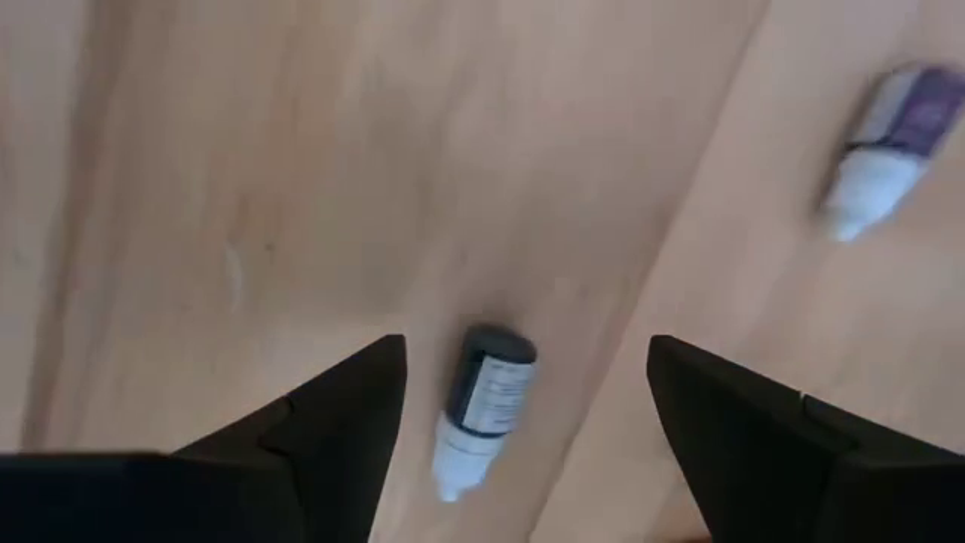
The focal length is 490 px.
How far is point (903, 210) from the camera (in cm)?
16.6
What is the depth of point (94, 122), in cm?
9.3
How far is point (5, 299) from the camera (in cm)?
9.9
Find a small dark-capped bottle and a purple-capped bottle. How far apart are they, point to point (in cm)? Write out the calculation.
Small dark-capped bottle: at (486, 408), depth ≈ 12.4 cm
Purple-capped bottle: at (878, 151), depth ≈ 13.3 cm
Gap across the image ≈ 12.8 cm
Depth gap = 13.3 - 12.4 = 0.9 cm
Total distance = √(gap across the image² + depth gap²) = √(12.8² + 0.9²) = 12.8 cm
